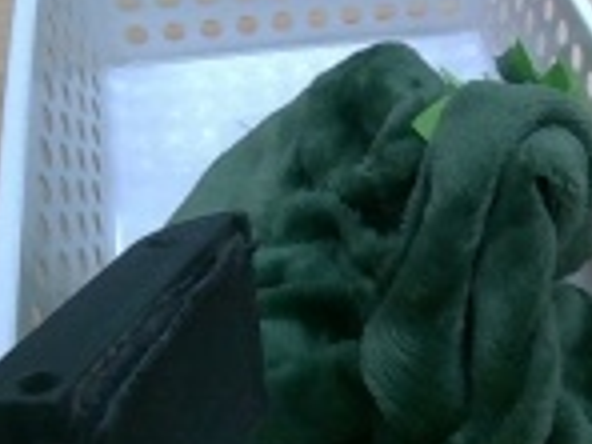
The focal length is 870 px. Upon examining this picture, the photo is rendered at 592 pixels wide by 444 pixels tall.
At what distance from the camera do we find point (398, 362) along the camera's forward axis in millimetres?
192

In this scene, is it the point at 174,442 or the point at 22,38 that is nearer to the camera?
the point at 174,442

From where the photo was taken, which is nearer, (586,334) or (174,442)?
(174,442)

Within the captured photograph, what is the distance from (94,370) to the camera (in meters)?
0.073

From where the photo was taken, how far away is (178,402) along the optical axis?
82mm

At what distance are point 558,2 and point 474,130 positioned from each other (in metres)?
0.108

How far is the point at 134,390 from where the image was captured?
0.245ft

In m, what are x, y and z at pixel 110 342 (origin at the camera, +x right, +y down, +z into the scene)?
(-0.014, 0.010, 0.076)

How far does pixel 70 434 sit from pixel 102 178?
25.9 centimetres

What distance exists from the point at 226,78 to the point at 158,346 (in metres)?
0.294

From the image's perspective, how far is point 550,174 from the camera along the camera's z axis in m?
0.192

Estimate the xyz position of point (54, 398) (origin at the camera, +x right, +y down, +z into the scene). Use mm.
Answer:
(-17, 13, 68)

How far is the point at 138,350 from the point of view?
0.254ft

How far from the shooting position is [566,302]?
23.7 cm

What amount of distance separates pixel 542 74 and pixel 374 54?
0.071 m

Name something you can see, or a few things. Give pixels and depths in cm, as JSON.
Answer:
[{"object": "basket", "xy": [262, 2], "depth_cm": 35.8}]

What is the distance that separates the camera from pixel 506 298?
18.7 cm

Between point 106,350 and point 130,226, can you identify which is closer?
point 106,350
